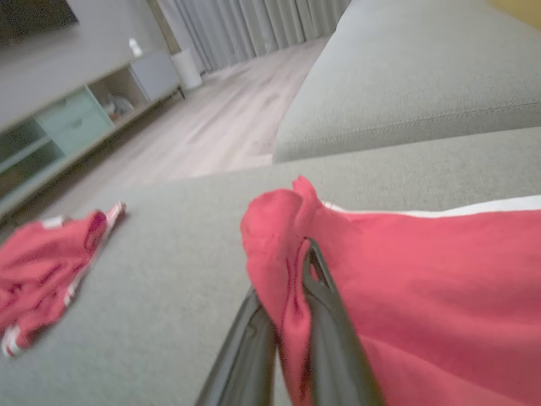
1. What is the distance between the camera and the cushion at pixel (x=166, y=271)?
Somewhere near 27.2 cm.
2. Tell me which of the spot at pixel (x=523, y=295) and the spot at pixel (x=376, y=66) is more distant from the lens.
I'd go with the spot at pixel (x=376, y=66).
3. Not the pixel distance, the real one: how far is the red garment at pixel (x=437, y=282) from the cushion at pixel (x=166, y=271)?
My estimate is 23.4 cm.
